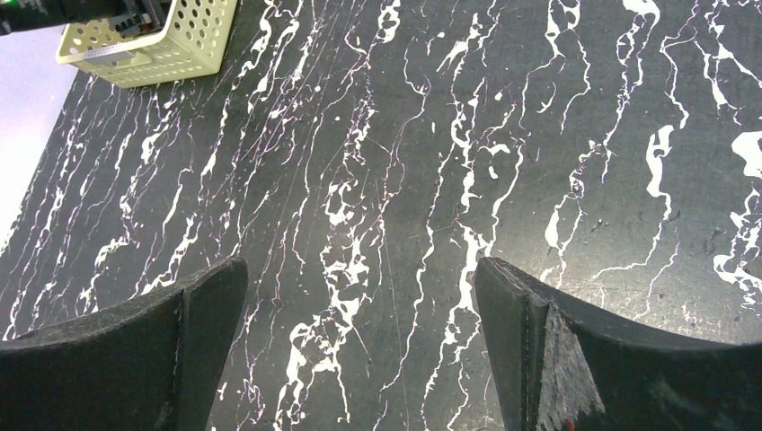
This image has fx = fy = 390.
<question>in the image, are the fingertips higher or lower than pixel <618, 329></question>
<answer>higher</answer>
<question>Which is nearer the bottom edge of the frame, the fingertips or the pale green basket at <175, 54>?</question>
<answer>the fingertips</answer>
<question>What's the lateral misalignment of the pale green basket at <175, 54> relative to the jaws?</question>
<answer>left by 22.5cm</answer>
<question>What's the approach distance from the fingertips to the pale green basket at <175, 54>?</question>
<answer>around 35.6cm</answer>
